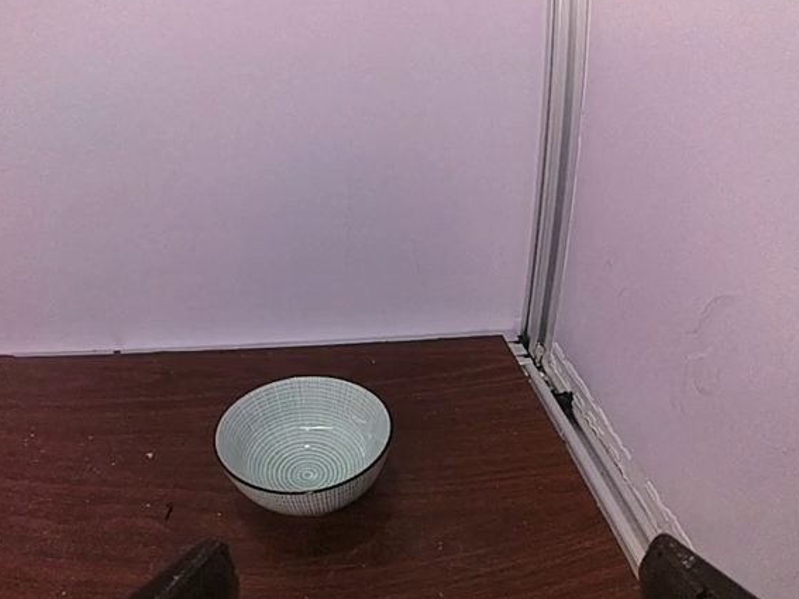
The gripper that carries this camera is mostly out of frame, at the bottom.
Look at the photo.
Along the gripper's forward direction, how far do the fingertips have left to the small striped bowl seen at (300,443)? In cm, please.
18.6 centimeters
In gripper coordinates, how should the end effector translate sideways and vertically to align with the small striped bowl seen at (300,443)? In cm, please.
left by 8.8 centimeters / down by 11.5 centimeters
